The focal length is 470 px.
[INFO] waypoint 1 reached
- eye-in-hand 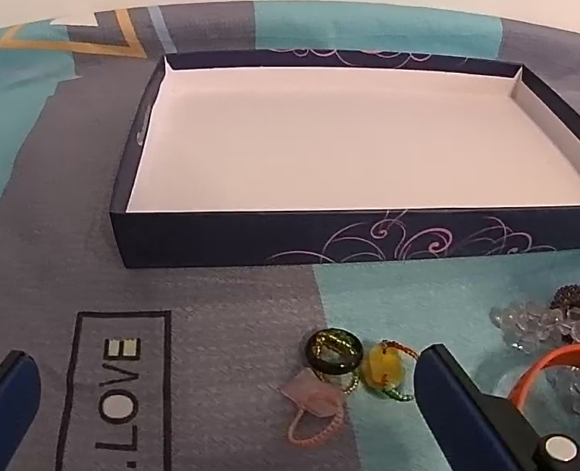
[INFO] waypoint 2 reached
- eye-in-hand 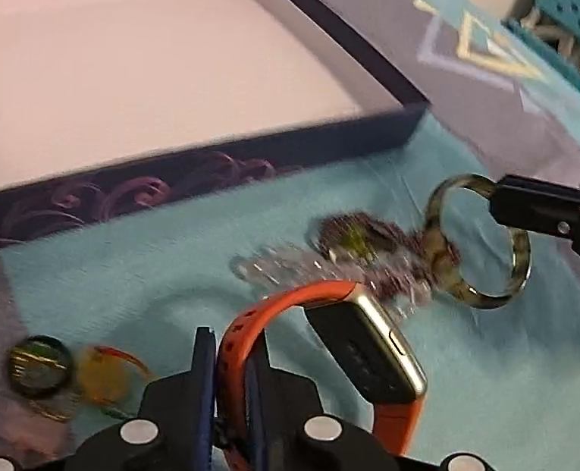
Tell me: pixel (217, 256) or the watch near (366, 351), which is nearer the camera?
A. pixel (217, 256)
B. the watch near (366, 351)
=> B
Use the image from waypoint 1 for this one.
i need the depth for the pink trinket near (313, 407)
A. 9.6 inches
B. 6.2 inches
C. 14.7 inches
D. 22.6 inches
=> B
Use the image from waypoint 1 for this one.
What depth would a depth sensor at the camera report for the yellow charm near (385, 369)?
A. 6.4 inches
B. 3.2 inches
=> A
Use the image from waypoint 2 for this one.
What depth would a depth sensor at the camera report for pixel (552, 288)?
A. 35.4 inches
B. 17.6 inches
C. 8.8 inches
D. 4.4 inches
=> C
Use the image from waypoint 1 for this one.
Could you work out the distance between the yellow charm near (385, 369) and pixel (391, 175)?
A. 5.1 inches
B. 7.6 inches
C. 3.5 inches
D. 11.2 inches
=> A
